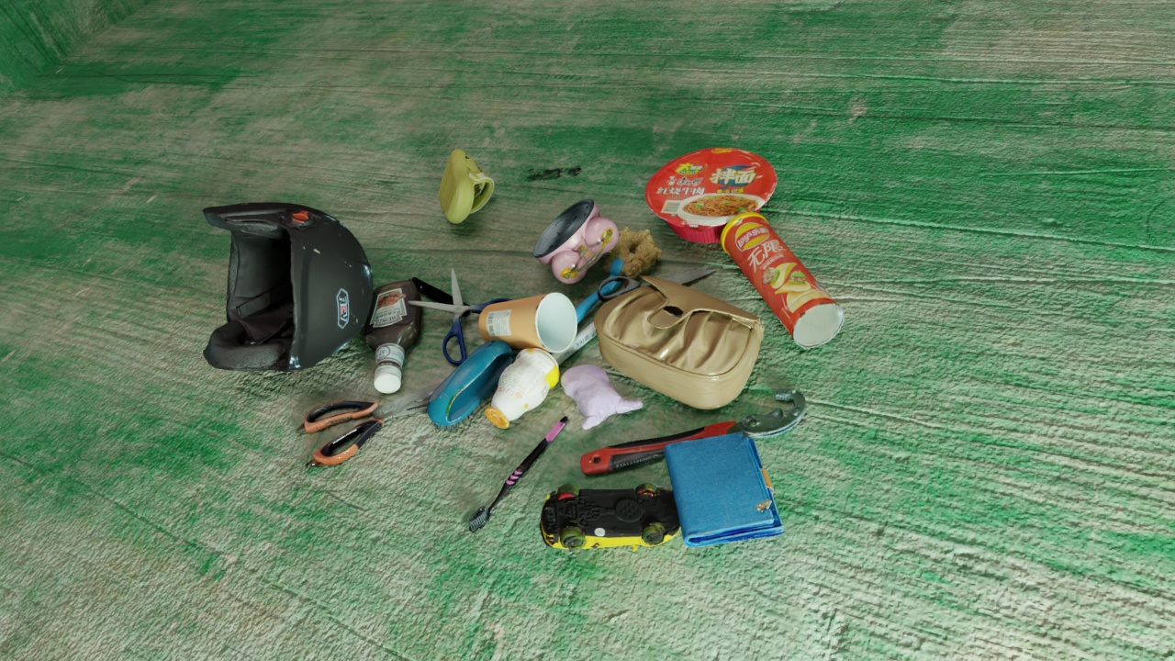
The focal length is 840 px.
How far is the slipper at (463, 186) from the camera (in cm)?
141.5
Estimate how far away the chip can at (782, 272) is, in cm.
110.1
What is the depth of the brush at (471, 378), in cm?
108.0
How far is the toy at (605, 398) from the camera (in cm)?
104.8
